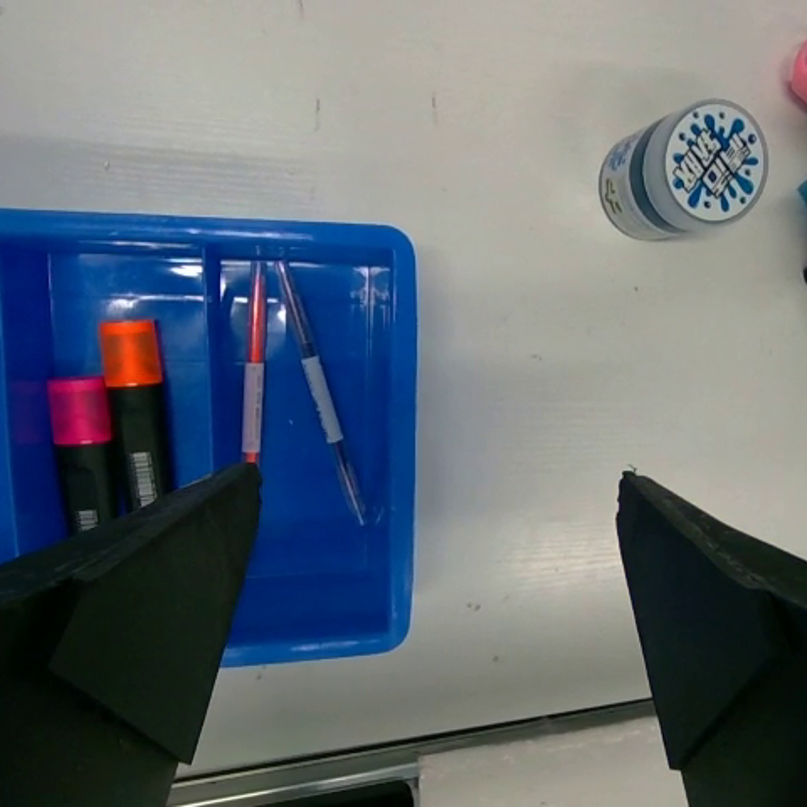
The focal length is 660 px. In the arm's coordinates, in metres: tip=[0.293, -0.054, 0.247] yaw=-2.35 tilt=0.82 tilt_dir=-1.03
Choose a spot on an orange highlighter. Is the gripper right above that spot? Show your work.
Orange highlighter: at (138, 412)
Where the gripper would land: (345, 401)
Error right in the image ≈ -0.105 m
Error up in the image ≈ -0.001 m
Image right, in the arm's axes = (cos(yaw), sin(yaw)) = (cos(-2.35), sin(-2.35)) = (-0.703, -0.711)
Image up, in the arm's axes = (-sin(yaw), cos(yaw)) = (0.711, -0.703)
Move = error right × image right + error up × image up = -0.105 × (-0.703, -0.711) + (-0.001) × (0.711, -0.703) = (0.073, 0.075) m
New position = tip + move = (0.293, -0.054) + (0.073, 0.075) = (0.366, 0.021) m
Distance to move = √(0.073² + 0.075²) = 0.105 m
Lined up (within 0.02 m)? 0.105 ≥ 0.02, so no
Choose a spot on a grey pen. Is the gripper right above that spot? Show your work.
Grey pen: at (318, 404)
Where the gripper would land: (345, 401)
Error right in the image ≈ -0.016 m
Error up in the image ≈ 0.000 m
Image right, in the arm's axes = (cos(yaw), sin(yaw)) = (cos(-2.35), sin(-2.35)) = (-0.703, -0.711)
Image up, in the arm's axes = (-sin(yaw), cos(yaw)) = (0.711, -0.703)
Move = error right × image right + error up × image up = -0.016 × (-0.703, -0.711) + 0.000 × (0.711, -0.703) = (0.011, 0.011) m
New position = tip + move = (0.293, -0.054) + (0.011, 0.011) = (0.304, -0.043) m
Distance to move = √(0.011² + 0.011²) = 0.016 m
Lined up (within 0.02 m)? 0.016 < 0.02, so yes
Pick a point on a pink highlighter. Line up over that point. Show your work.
Pink highlighter: at (83, 453)
Where the gripper would land: (345, 401)
Error right in the image ≈ -0.132 m
Error up in the image ≈ -0.022 m
Image right, in the arm's axes = (cos(yaw), sin(yaw)) = (cos(-2.35), sin(-2.35)) = (-0.703, -0.711)
Image up, in the arm's axes = (-sin(yaw), cos(yaw)) = (0.711, -0.703)
Move = error right × image right + error up × image up = -0.132 × (-0.703, -0.711) + (-0.022) × (0.711, -0.703) = (0.077, 0.109) m
New position = tip + move = (0.293, -0.054) + (0.077, 0.109) = (0.370, 0.055) m
Distance to move = √(0.077² + 0.109²) = 0.133 m
Lined up to begin with (within 0.02 m)? 0.133 ≥ 0.02, so no
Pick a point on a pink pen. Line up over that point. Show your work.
Pink pen: at (253, 379)
Where the gripper would land: (345, 401)
Error right in the image ≈ -0.049 m
Error up in the image ≈ 0.014 m
Image right, in the arm's axes = (cos(yaw), sin(yaw)) = (cos(-2.35), sin(-2.35)) = (-0.703, -0.711)
Image up, in the arm's axes = (-sin(yaw), cos(yaw)) = (0.711, -0.703)
Move = error right × image right + error up × image up = -0.049 × (-0.703, -0.711) + 0.014 × (0.711, -0.703) = (0.044, 0.025) m
New position = tip + move = (0.293, -0.054) + (0.044, 0.025) = (0.337, -0.029) m
Distance to move = √(0.044² + 0.025²) = 0.051 m
Lined up to begin with (within 0.02 m)? 0.051 ≥ 0.02, so no
